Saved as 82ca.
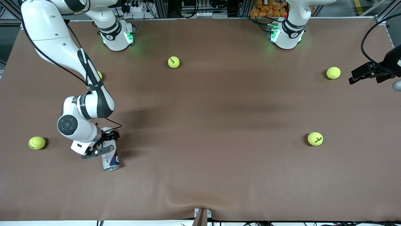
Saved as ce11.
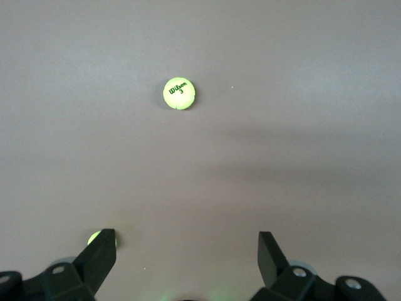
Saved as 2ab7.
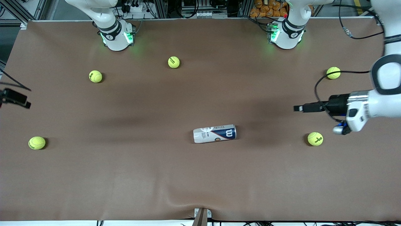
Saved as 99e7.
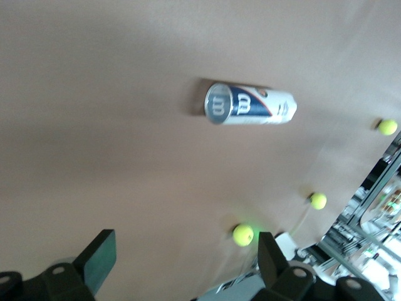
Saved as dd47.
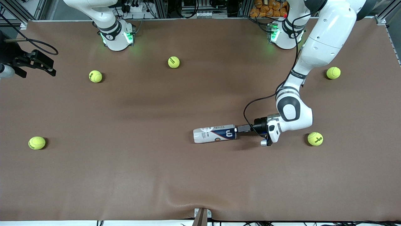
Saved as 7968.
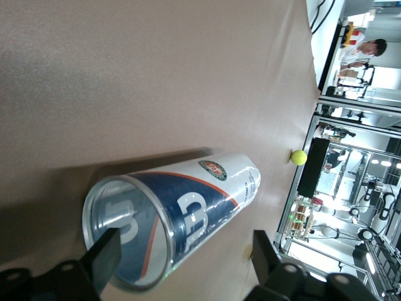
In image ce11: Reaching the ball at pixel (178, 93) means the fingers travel 39 mm left, 155 mm up and 356 mm forward.
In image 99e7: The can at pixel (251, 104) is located 344 mm from the end effector's fingertips.
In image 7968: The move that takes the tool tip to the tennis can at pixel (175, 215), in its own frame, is 6 mm left, 24 mm up and 10 mm back.
